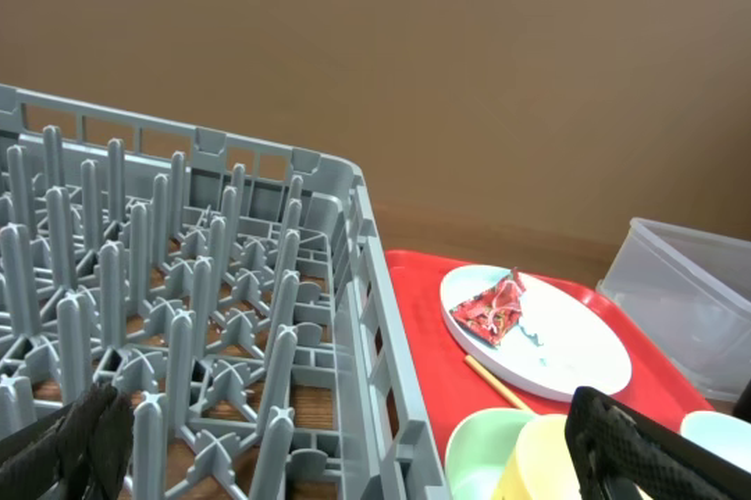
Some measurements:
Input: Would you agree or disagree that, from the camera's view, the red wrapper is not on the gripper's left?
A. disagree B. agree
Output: B.
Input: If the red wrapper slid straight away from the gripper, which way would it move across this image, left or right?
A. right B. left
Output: A.
